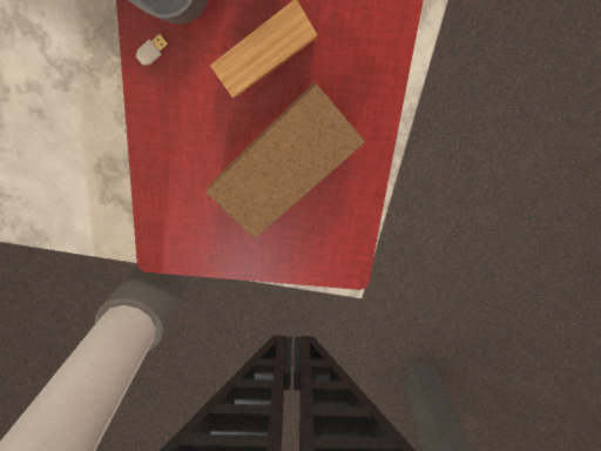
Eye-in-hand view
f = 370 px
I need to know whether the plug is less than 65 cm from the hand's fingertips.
yes
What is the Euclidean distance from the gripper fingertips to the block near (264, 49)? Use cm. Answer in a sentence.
The block near (264, 49) is 30.8 cm away.
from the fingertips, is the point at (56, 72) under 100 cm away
yes
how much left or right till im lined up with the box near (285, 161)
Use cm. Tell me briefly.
Just about 1.1 cm to the left.
